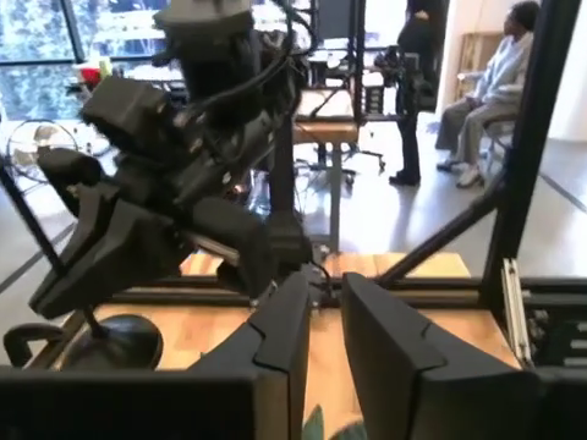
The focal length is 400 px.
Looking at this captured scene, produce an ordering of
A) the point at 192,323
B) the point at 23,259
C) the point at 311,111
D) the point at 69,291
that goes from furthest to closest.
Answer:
1. the point at 23,259
2. the point at 311,111
3. the point at 192,323
4. the point at 69,291

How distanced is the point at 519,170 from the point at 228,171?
1.545 feet

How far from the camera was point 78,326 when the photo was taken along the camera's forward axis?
67.6 centimetres

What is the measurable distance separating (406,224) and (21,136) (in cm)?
366.3

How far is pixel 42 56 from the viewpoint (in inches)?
177.13

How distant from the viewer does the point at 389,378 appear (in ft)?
0.228

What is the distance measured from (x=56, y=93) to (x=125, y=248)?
17.579ft

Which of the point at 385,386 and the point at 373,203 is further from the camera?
the point at 373,203

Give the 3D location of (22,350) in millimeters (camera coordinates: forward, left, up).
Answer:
(616, 429, -206)

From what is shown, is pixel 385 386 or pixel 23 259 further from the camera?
pixel 23 259

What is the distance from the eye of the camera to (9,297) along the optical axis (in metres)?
2.217

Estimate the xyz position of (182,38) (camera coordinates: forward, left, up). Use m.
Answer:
(0.274, 0.077, 0.126)

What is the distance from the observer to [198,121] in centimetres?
26.9

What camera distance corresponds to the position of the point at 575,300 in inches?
28.45

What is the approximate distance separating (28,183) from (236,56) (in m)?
4.273

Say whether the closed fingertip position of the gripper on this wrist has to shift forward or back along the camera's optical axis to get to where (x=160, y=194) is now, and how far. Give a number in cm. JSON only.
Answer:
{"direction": "forward", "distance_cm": 16.0}

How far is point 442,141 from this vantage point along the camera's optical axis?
4174 mm

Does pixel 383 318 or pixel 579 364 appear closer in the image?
pixel 383 318

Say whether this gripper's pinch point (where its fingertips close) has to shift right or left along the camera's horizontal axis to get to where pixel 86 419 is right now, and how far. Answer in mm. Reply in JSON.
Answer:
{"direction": "left", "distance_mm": 29}

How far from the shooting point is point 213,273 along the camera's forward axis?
832 millimetres

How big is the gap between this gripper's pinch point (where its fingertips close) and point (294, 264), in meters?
0.589

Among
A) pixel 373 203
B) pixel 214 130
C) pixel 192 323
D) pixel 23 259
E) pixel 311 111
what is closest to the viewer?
pixel 214 130

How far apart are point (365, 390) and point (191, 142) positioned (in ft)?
0.722

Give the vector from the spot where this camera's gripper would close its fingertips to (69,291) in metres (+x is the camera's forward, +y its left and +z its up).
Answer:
(0.125, 0.144, -0.023)

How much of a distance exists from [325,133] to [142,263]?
5.759 feet

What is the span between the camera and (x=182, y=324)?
689 mm

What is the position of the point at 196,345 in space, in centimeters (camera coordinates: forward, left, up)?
(64.1, 15.9, -20.4)
